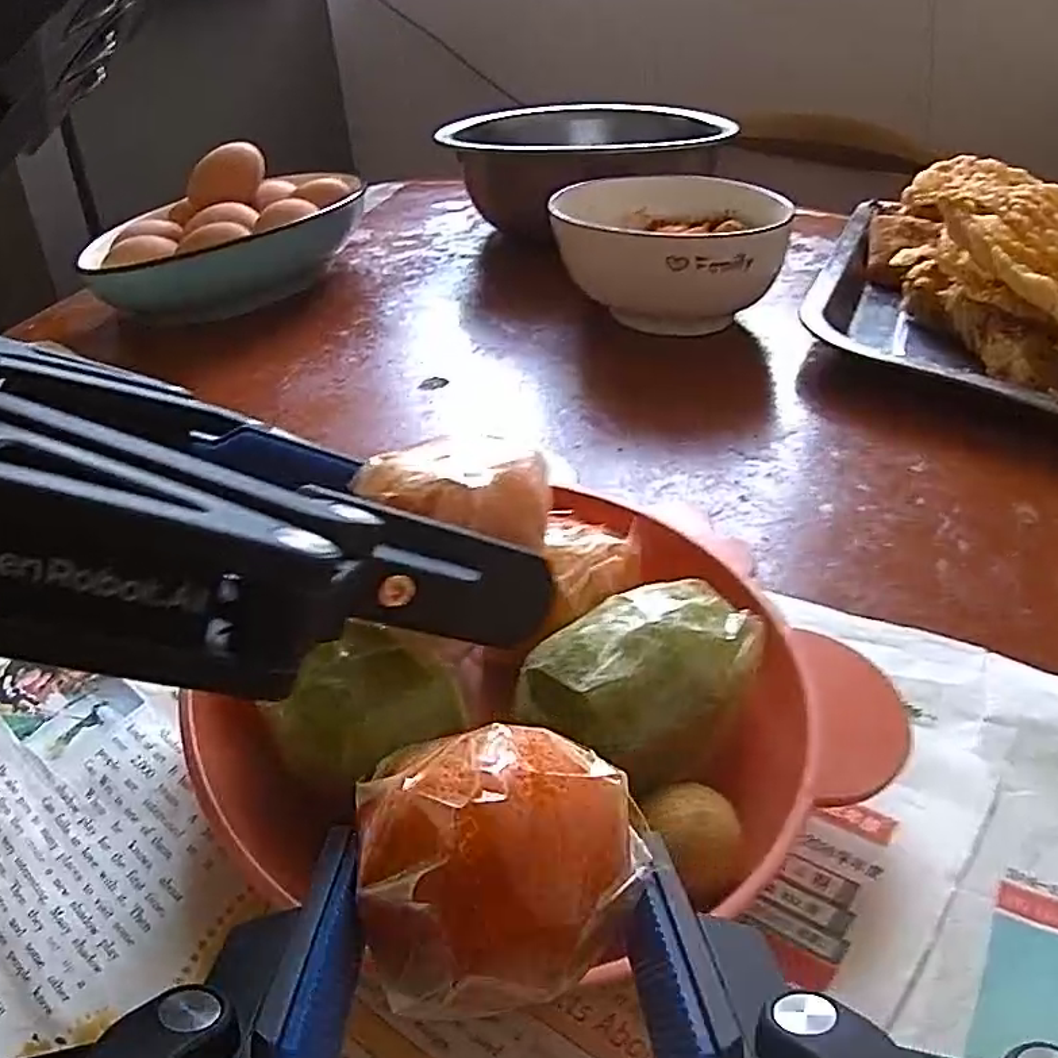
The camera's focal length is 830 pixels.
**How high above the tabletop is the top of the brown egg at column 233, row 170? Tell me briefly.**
Its top is 8.5 cm up.

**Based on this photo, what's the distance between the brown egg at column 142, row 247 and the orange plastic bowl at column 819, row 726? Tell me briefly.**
I get 45.2 cm.

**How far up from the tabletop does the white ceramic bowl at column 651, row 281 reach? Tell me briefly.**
It stands 5.8 cm high.

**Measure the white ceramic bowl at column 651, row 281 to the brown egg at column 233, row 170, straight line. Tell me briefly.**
29.6 cm or so.

